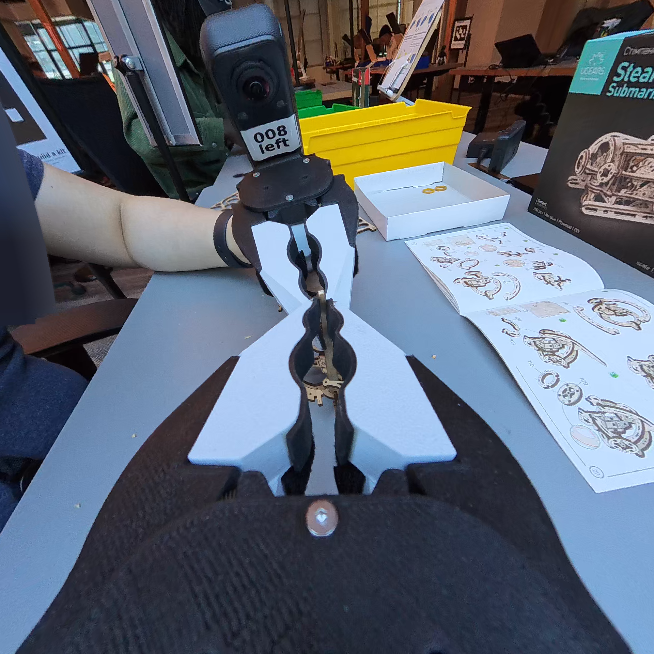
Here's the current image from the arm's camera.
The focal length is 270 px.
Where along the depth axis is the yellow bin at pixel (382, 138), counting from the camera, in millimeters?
The camera is 466mm from the yellow bin at pixel (382, 138).
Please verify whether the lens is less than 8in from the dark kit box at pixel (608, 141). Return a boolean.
False
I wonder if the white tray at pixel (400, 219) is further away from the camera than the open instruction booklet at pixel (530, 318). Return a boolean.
True
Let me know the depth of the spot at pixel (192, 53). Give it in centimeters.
76.6cm from the camera.
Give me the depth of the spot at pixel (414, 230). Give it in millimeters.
It's roughly 371mm from the lens.
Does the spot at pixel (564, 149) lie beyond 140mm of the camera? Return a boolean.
True
